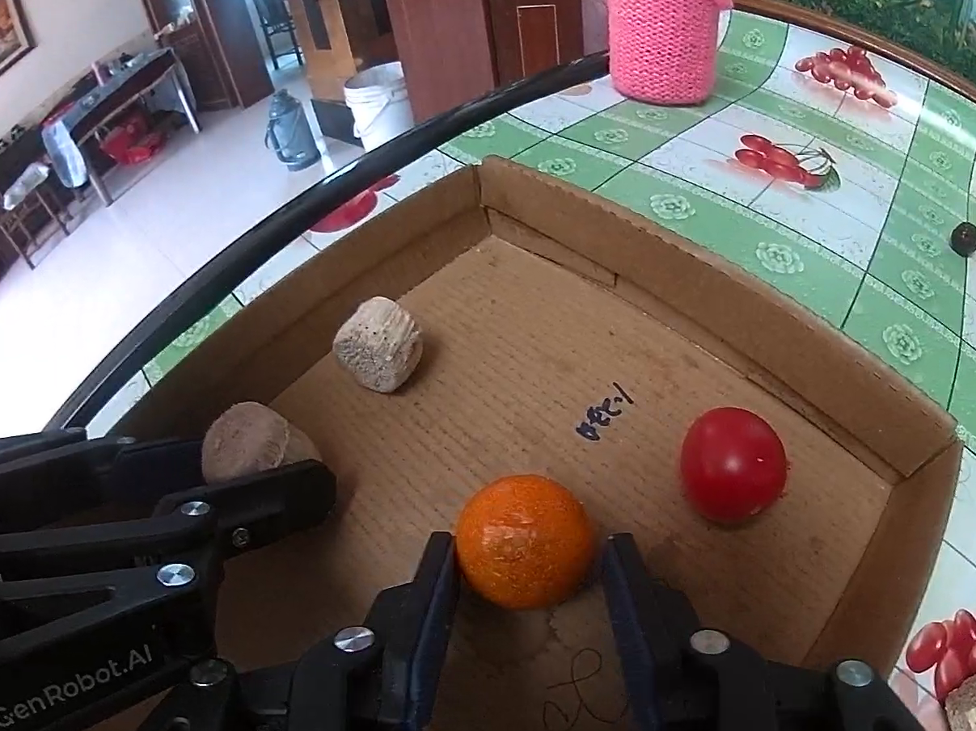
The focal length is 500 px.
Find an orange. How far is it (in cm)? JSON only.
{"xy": [526, 538], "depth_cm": 10.6}
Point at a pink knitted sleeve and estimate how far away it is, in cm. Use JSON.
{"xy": [664, 33], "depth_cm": 23.5}
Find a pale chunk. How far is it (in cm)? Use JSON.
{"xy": [378, 356], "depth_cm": 14.8}
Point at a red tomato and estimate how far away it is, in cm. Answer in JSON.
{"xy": [733, 463], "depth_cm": 11.5}
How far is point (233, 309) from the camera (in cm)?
20.3
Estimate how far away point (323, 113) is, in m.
1.824
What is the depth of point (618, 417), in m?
0.152
